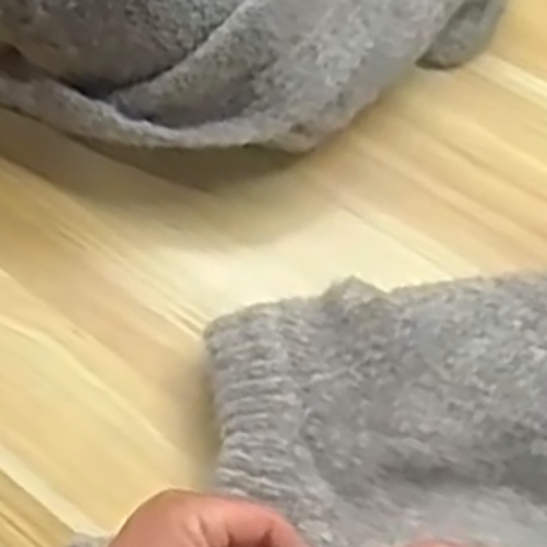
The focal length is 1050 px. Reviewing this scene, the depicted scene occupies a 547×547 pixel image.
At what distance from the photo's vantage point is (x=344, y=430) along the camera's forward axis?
48.5 cm

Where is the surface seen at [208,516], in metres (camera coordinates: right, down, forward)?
(-0.026, 0.095, 0.413)

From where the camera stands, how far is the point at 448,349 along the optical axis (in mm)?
502

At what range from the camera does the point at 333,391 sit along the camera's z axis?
1.604 ft

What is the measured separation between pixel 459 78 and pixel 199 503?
342mm

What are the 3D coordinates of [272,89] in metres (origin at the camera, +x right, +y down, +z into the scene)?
(-0.001, -0.096, 0.552)

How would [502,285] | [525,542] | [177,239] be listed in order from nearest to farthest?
[525,542] → [502,285] → [177,239]

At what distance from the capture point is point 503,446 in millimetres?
492

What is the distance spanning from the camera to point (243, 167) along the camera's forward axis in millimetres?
604

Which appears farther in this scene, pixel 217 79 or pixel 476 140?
pixel 476 140

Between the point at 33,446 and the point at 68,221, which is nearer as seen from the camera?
the point at 33,446

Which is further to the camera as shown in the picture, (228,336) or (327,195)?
(327,195)

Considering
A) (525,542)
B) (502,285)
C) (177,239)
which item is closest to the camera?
(525,542)

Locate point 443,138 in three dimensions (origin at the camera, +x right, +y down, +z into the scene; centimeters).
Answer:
(9.7, -7.8, 61.9)

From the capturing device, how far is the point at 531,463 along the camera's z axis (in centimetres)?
49.2

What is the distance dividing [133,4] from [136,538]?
0.271m

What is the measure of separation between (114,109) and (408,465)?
241mm

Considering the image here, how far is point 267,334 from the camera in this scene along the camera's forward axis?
500 millimetres

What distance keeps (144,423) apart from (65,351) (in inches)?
2.20

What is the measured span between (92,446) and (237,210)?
0.163 metres

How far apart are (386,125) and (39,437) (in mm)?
269

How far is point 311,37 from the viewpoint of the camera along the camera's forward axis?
1.826 feet

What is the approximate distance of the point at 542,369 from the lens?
49.7 cm
